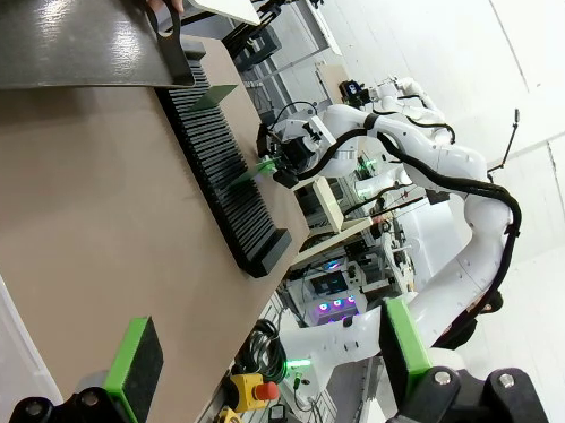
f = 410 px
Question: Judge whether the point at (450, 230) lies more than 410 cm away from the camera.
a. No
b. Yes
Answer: a

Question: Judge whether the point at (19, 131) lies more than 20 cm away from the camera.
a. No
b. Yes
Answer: b

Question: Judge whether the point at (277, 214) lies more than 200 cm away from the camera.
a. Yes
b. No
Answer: b

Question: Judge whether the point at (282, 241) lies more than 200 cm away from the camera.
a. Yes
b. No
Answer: b

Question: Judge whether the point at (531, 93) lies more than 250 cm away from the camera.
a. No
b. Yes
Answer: b

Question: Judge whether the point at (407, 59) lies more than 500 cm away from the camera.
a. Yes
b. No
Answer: b

